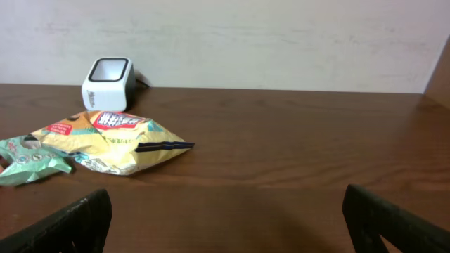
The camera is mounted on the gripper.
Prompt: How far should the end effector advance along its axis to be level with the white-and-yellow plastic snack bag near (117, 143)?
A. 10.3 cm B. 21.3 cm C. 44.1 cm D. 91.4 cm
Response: B

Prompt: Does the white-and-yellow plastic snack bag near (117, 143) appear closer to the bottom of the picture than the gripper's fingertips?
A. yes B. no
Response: B

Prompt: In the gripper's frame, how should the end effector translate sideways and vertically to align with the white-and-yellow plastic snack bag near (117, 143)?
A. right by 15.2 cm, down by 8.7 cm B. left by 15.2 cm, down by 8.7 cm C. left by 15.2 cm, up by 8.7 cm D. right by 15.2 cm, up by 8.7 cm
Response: B

